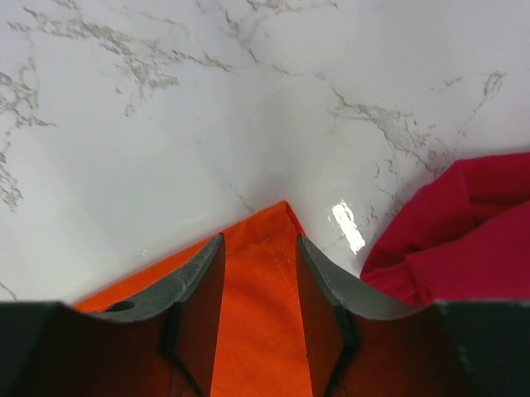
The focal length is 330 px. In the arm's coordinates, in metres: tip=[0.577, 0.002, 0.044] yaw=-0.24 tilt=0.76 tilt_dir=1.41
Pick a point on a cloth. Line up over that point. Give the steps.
Cloth: at (455, 244)
Where the gripper would land: (263, 232)
Gap right in the picture ≈ 0.085 m
Gap up in the picture ≈ 0.002 m
Picture right, in the arm's axes = (cos(yaw), sin(yaw)) = (cos(-0.24), sin(-0.24)) = (0.971, -0.238)
Picture up, in the arm's axes = (-sin(yaw), cos(yaw)) = (0.238, 0.971)
Move = gap right × picture right + gap up × picture up = 0.085 × (0.971, -0.238) + 0.002 × (0.238, 0.971) = (0.083, -0.018) m
Target = tip + move = (0.577, 0.002) + (0.083, -0.018) = (0.660, -0.016) m
Distance to move = √(0.083² + (-0.018)²) = 0.085 m
Already lined up (within 0.02 m)? 0.085 ≥ 0.02, so no
